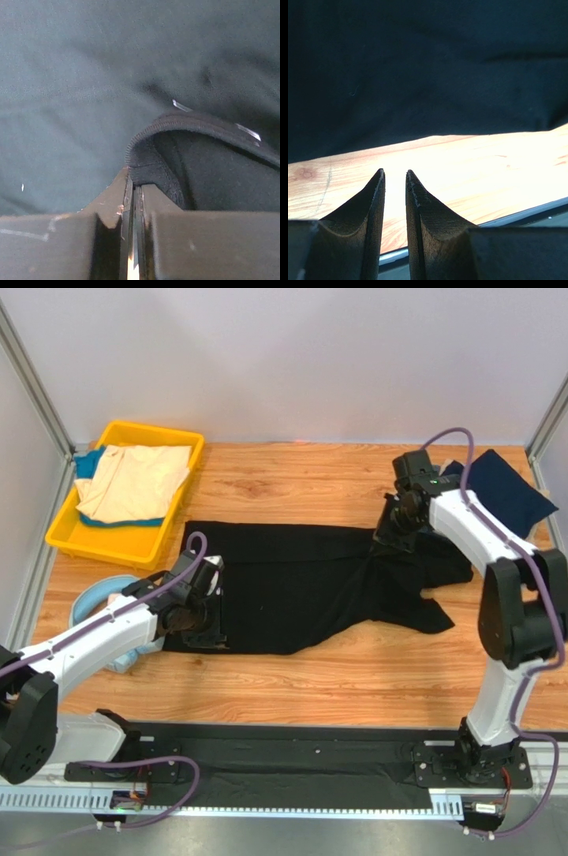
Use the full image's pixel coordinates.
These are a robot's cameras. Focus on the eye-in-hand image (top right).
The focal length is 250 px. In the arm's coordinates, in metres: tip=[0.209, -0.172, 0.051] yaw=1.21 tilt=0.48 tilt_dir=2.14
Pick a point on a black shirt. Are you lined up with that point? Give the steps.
Black shirt: at (377, 70)
Where the gripper would land: (378, 143)
Gap right in the image ≈ 0.001 m
Gap up in the image ≈ 0.052 m
Image right, in the arm's axes = (cos(yaw), sin(yaw)) = (cos(1.21), sin(1.21)) = (0.353, 0.936)
Image up, in the arm's axes = (-sin(yaw), cos(yaw)) = (-0.936, 0.353)
Move = gap right × image right + gap up × image up = 0.001 × (0.353, 0.936) + 0.052 × (-0.936, 0.353) = (-0.048, 0.019) m
Goal = tip + move = (0.209, -0.172) + (-0.048, 0.019) = (0.161, -0.153) m
Distance to move = √((-0.048)² + 0.019²) = 0.052 m
Lined up (within 0.02 m)? 0.052 ≥ 0.02, so no
